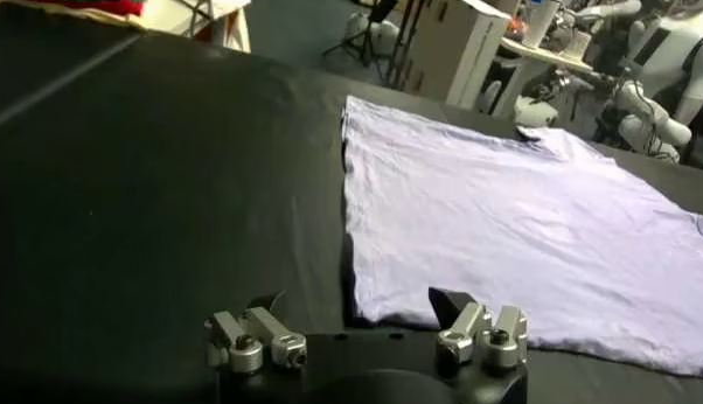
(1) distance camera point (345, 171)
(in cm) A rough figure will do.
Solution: About 44 centimeters
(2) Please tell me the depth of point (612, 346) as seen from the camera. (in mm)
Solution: About 322 millimeters
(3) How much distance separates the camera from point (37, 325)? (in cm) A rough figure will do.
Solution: About 22 centimeters
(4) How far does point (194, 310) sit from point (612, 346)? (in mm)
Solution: About 335 millimeters
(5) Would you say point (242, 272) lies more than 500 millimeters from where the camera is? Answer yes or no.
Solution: No
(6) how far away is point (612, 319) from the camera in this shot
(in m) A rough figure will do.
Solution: About 0.35 meters
